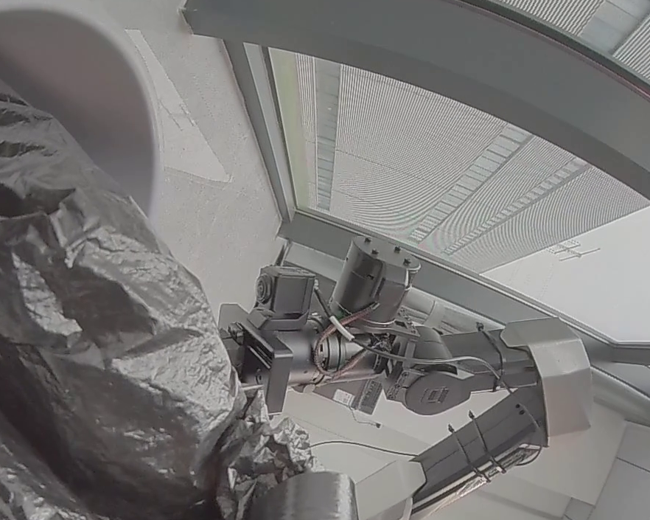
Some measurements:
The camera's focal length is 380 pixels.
(1) The spot at (466, 7) is how far from the camera?
Solution: 21.0 inches
(2) What's the distance to the spot at (548, 68) from the camera position?
Solution: 20.6 inches
(3) From the camera, how far is the spot at (486, 42)?
Solution: 20.7 inches
(4) Give the depth of the spot at (104, 45) relative to the camera.
Solution: 5.9 inches
(5) Now find how far the spot at (73, 9) is from the spot at (104, 63).
Solution: 1.5 inches
(6) Taking 3 inches as the threshold, is the spot at (104, 63) beyond it from the camera? True or false?
Solution: True
(7) Report the depth value at the spot at (73, 9).
Solution: 4.9 inches
